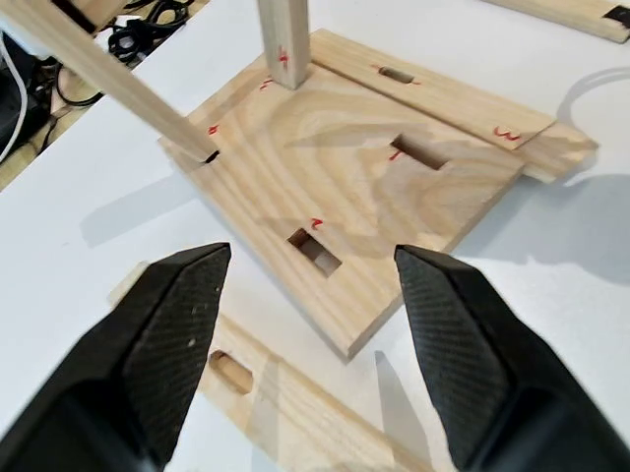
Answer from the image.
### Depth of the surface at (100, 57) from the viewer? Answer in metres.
0.156 metres

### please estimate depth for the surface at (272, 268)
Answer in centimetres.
17.6 centimetres

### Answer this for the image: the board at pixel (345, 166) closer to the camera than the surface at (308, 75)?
yes

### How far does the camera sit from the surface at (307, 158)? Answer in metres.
0.203 metres

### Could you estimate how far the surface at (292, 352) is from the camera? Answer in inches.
6.8 inches

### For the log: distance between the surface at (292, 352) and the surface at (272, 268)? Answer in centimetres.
5.0 centimetres

